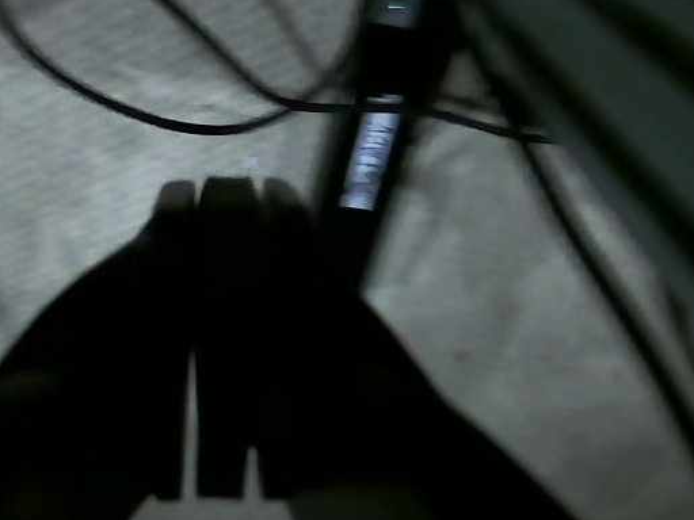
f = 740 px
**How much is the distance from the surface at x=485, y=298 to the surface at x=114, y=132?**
about 22.3 in

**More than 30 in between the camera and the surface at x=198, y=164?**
yep

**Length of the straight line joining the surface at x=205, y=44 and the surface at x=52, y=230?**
about 13.8 in

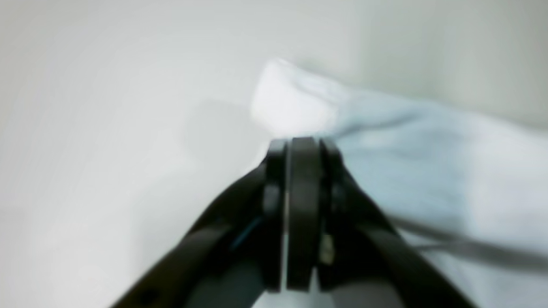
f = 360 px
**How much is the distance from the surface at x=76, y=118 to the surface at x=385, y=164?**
about 6.0 in

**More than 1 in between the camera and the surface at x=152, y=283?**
yep

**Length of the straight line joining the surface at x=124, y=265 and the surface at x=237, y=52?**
about 4.7 in

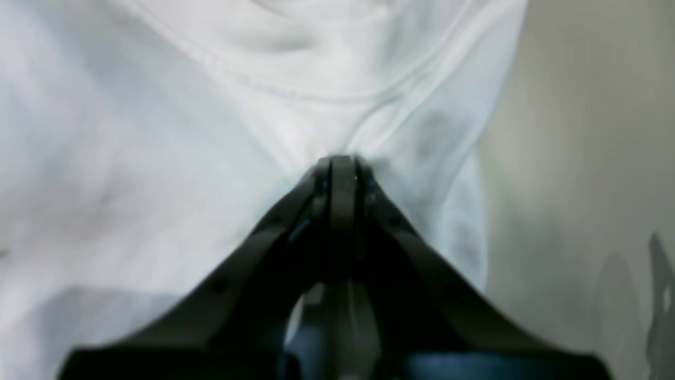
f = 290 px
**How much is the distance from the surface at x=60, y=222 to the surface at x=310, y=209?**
about 4.6 in

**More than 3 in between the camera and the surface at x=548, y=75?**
yep

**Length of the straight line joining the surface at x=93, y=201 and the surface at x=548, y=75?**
about 10.7 in

